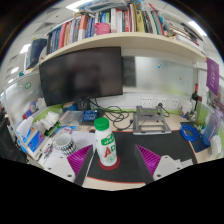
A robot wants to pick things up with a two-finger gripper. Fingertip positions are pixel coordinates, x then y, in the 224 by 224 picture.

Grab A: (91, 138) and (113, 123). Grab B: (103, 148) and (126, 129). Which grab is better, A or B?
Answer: A

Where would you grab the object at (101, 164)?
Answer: [[89, 134], [117, 128]]

